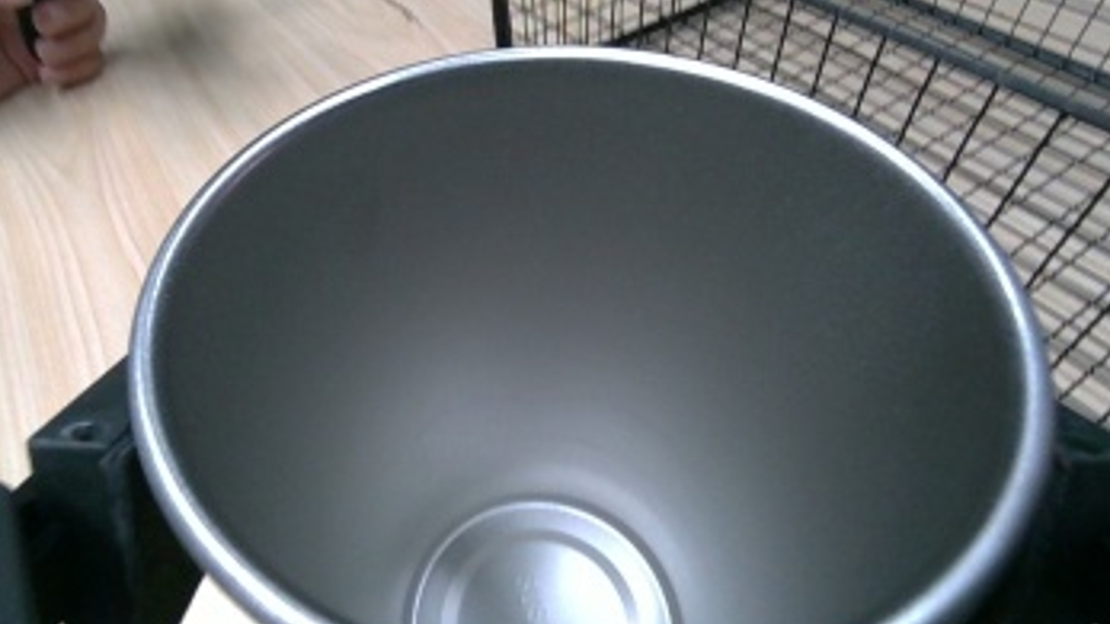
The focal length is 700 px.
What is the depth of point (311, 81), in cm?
35.7
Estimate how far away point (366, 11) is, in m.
0.405
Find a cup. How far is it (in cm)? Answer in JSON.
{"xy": [593, 344], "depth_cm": 11.5}
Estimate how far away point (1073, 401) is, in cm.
20.1
